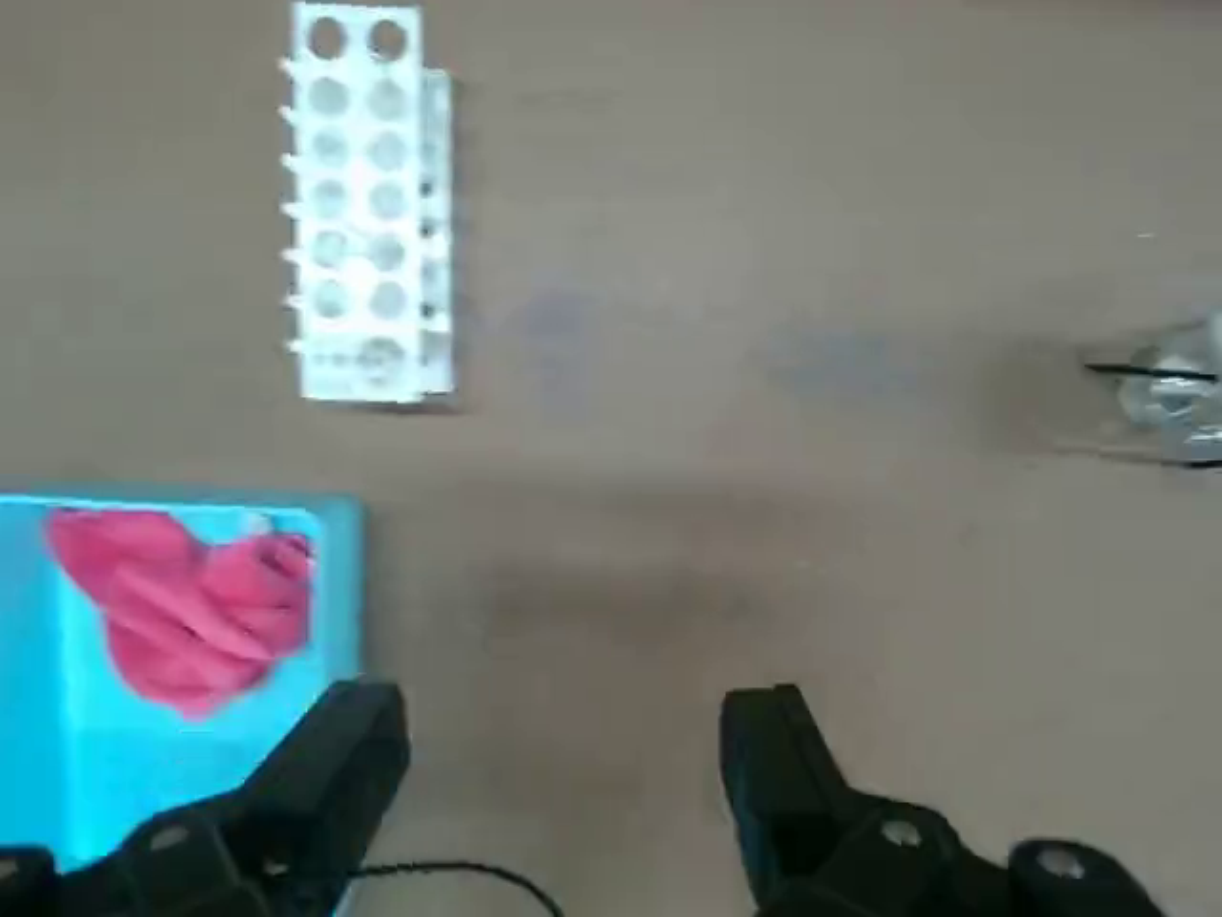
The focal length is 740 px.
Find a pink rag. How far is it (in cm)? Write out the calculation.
Pixel: (201, 619)
Opposite edges: (170, 705), (180, 523)
Size in the image = sqrt((180 - 170)^2 + (705 - 523)^2) = 182 px
True size: about 12.9 cm
Distance = focal length * true size / size in the image = 740 * 12.9 / 182 = 52.5 cm
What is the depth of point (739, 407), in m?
0.542
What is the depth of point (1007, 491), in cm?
55.6
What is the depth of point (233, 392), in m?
0.528
